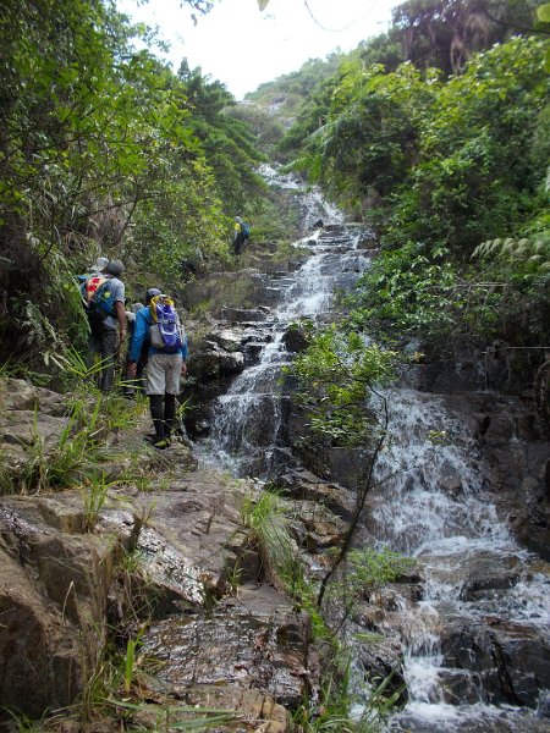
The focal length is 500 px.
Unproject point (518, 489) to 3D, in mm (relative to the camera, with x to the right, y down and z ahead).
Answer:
(3797, 1913, 7809)

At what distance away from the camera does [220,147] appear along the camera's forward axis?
55.7 feet

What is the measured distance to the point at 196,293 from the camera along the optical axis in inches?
588

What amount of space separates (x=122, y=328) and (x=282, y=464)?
3.68m

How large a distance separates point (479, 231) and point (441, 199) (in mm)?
1164

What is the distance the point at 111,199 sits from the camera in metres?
8.56

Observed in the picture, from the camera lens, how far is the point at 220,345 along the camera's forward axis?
11.2 m

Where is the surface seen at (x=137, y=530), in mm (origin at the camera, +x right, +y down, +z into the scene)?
(-824, 985, 3004)

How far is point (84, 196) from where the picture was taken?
788cm

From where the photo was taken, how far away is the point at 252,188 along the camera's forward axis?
19391mm

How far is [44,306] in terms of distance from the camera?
20.5ft

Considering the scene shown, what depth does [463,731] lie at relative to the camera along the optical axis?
12.8ft

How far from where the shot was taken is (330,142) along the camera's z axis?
13531 mm

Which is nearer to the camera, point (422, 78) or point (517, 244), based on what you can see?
point (517, 244)

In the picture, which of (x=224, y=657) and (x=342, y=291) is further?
(x=342, y=291)

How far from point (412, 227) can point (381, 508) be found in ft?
23.5

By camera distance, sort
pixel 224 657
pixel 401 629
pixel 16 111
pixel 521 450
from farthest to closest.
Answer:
pixel 521 450 → pixel 401 629 → pixel 16 111 → pixel 224 657

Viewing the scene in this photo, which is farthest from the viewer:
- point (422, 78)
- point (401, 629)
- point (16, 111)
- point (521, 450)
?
point (422, 78)

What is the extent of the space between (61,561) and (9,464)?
1.12 meters

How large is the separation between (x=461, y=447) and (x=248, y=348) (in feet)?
16.8

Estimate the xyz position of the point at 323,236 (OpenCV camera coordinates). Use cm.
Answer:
(184, -496, 1911)

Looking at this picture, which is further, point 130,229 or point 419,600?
point 130,229

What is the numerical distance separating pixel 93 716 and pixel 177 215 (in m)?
10.1
